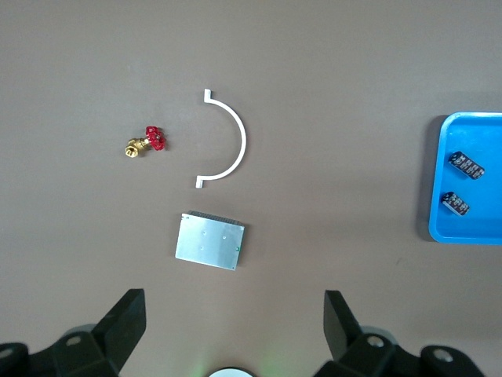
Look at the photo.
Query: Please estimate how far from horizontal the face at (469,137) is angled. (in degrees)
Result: 1
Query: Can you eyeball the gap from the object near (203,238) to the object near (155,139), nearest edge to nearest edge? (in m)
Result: 0.137
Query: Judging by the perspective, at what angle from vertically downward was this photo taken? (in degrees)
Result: 9
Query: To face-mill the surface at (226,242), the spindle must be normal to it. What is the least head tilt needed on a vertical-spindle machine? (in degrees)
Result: 1
